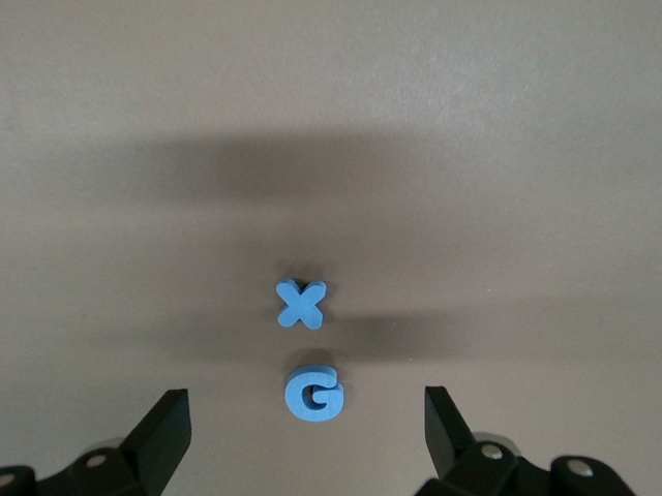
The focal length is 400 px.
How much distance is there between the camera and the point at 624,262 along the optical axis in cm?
18.9

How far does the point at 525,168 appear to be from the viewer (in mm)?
180

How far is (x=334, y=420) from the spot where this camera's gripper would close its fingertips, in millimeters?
72

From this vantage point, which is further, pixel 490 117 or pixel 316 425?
pixel 316 425

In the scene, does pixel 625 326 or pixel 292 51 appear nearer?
pixel 292 51

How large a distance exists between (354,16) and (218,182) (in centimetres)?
9.5

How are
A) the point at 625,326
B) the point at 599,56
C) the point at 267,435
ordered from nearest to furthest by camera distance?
1. the point at 599,56
2. the point at 625,326
3. the point at 267,435

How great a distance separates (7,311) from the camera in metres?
0.219

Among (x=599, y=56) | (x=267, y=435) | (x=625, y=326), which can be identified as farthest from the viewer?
(x=267, y=435)

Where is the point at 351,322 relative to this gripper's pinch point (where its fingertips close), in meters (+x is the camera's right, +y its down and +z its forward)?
(0.020, -0.022, 0.044)

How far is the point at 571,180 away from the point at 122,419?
273 millimetres

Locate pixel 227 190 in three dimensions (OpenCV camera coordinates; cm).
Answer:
(-5.1, -2.8, 19.2)

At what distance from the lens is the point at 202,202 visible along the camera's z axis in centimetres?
19.5

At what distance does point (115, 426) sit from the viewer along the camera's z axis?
9.30 inches

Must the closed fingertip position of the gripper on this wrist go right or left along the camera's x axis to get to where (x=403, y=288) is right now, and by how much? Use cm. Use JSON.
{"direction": "right", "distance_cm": 4.6}

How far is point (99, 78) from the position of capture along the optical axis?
0.595 ft

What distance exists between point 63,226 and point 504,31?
8.93 inches

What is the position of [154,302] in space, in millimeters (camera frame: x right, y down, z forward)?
(-95, 28, 212)

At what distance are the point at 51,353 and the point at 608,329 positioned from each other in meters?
0.300

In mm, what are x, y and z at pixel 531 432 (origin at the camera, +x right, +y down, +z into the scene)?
(109, 101, 219)

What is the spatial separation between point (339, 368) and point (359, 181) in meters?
0.101

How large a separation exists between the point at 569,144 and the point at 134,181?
0.665ft

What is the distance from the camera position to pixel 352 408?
0.729ft

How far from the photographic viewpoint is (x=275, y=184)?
0.190m

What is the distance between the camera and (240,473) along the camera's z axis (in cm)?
24.0

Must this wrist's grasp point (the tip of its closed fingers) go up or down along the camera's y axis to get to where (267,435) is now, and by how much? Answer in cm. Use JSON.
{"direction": "down", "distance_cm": 4.8}
